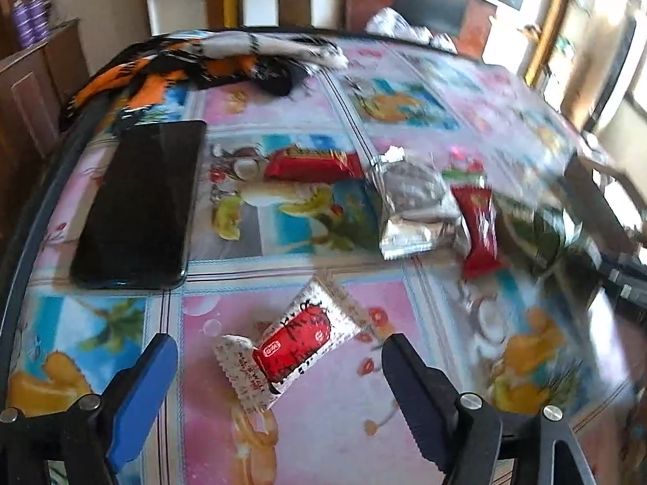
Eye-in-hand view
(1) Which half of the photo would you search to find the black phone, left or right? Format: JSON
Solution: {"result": "left"}
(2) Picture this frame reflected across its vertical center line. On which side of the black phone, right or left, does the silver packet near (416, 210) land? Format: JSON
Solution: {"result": "left"}
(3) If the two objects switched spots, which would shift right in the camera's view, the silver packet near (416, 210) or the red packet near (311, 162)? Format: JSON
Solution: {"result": "the red packet"}
